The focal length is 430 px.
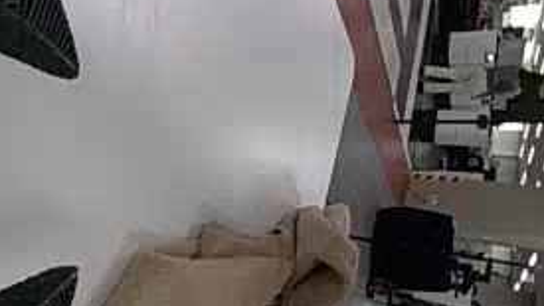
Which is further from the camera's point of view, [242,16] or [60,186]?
[242,16]

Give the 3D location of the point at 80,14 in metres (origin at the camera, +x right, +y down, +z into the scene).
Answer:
(-0.126, -0.090, 0.274)

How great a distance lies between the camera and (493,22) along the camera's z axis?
7.813m

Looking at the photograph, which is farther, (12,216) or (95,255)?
(95,255)

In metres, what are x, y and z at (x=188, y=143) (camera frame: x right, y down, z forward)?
(-0.077, -0.009, 0.390)

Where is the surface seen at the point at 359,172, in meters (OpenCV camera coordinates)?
(0.813, 0.192, 4.125)

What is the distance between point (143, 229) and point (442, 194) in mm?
6179

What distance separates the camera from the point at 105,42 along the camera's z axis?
0.968ft

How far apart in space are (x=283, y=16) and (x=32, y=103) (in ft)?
1.205

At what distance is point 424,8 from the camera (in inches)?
263.53

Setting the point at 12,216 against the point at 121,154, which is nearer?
the point at 12,216

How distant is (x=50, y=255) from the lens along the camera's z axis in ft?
0.861

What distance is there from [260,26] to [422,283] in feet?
13.757

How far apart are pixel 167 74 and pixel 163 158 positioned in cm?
7.1

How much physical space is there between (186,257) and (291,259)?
0.161 m

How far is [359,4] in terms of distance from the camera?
3.766m

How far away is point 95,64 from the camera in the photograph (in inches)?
11.38

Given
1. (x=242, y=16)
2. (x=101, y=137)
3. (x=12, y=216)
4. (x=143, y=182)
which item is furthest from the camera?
(x=242, y=16)

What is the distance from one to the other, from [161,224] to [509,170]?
8.258 meters

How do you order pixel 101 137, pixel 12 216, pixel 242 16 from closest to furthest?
1. pixel 12 216
2. pixel 101 137
3. pixel 242 16

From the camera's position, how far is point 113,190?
0.310 meters

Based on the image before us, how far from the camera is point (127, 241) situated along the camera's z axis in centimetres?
32.5

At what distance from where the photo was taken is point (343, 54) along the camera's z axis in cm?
76.9
